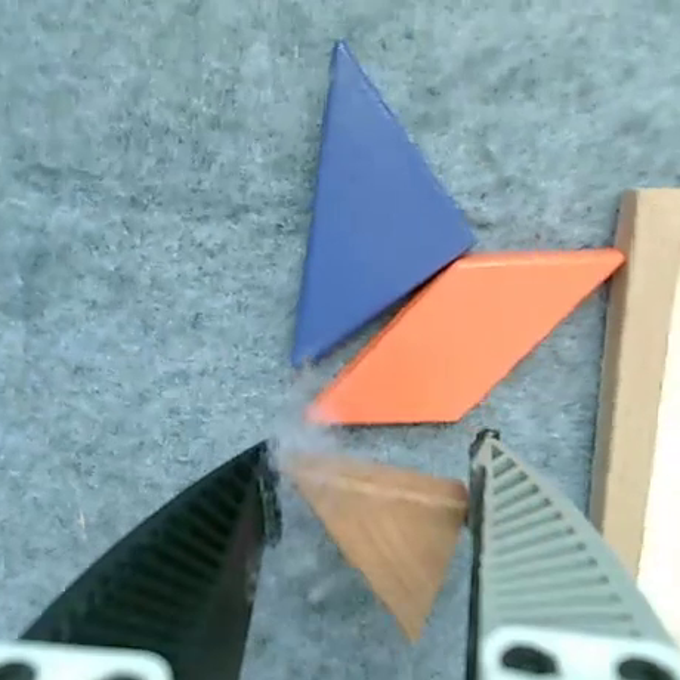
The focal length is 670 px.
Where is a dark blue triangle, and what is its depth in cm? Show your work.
Location: (389, 228)
Endpoints: (313, 202), (466, 223)
Size in the image = √((466 − 313)² + (223 − 202)²) = 154 px
Real size ≈ 3.0 cm
Depth = focal length × real size / size in the image = 670 × 3.0 / 154 = 13.1 cm
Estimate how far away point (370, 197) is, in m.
0.130
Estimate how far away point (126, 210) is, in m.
0.140
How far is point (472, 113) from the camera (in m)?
0.132
